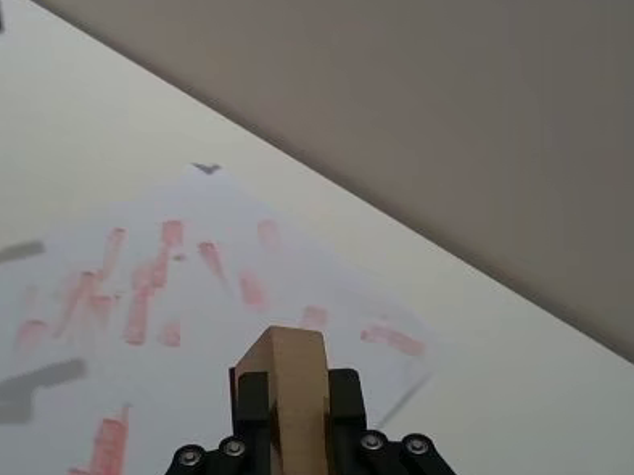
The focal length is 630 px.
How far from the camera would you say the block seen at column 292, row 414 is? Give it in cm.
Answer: Approximately 16.1 centimetres.
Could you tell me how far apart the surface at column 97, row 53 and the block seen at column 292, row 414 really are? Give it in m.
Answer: Somewhere around 0.389 metres.
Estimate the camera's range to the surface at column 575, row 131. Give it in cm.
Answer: Depth: 37.7 centimetres.
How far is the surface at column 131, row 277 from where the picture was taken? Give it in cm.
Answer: Somewhere near 34.0 centimetres.
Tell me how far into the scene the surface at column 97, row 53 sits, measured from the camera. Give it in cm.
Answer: About 46.5 centimetres.
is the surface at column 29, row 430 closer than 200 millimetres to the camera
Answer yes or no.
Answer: no
